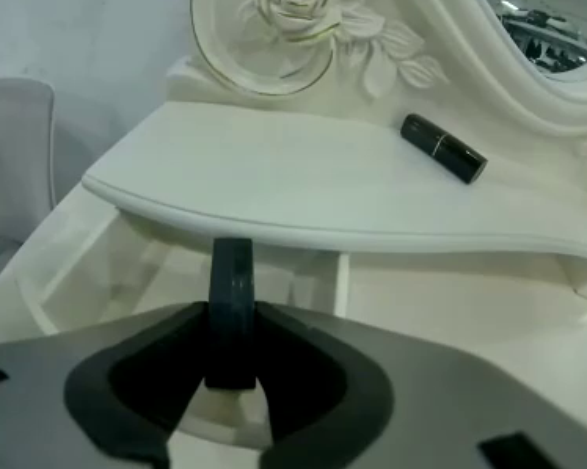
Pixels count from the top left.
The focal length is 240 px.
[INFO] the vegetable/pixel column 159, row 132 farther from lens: Vegetable not found.
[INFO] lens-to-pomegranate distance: No pomegranate visible.
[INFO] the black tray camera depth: Not in this picture.
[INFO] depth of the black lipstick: 17.0 cm.
